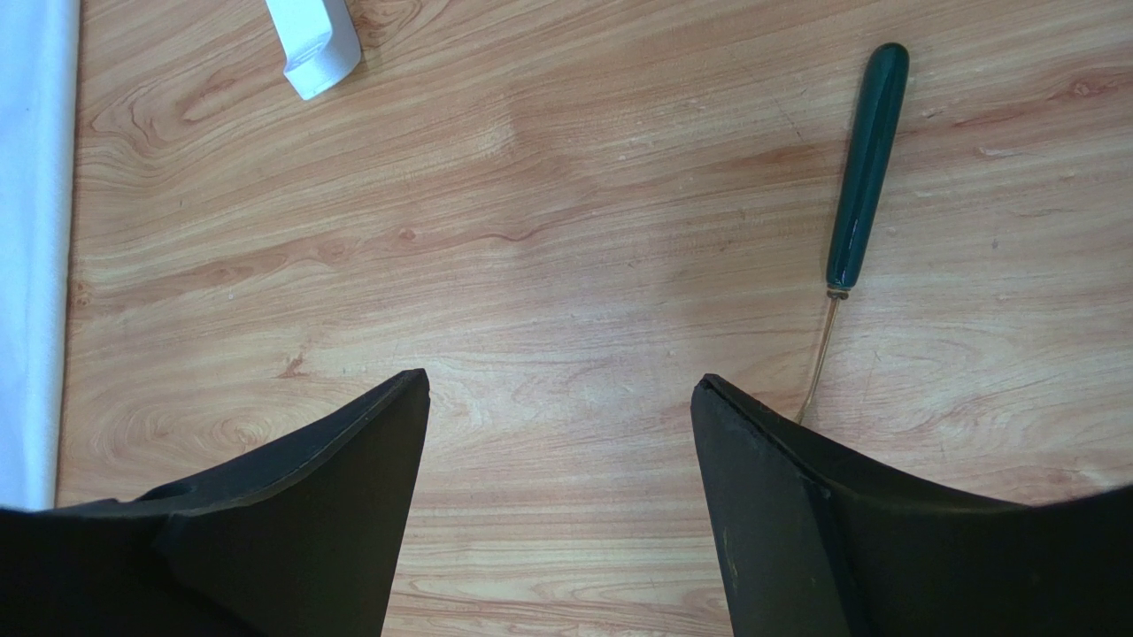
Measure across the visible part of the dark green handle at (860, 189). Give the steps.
Actual size ~ 8.3 cm
Edge pixels: (838, 290), (893, 43)
Apparent size = sqrt((893 - 838)**2 + (290 - 43)**2) = 253 px
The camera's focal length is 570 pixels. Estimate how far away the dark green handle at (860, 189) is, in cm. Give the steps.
Depth = focal length * actual size / apparent size = 570 * 8.3 / 253 = 18.7 cm
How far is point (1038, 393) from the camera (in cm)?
19.4
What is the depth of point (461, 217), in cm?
26.8
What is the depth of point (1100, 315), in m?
0.185
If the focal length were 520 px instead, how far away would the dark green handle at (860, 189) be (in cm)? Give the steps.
Depth = focal length * actual size / apparent size = 520 * 8.3 / 253 = 17.1 cm
